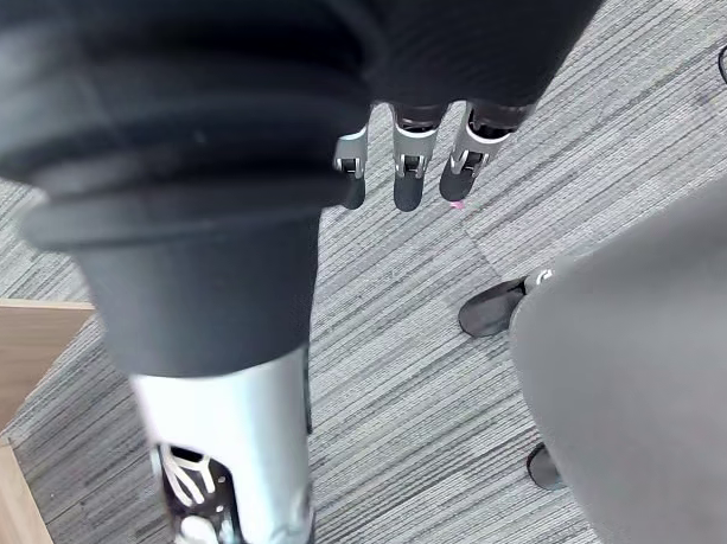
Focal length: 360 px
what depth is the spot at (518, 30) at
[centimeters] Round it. roughly 6 centimeters
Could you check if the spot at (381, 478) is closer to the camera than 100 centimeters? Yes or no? yes
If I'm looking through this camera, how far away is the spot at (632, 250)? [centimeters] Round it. roughly 12 centimeters
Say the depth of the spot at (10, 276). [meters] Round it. roughly 0.83 meters
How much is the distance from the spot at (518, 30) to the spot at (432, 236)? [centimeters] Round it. roughly 56 centimeters
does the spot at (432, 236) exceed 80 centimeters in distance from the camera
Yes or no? no
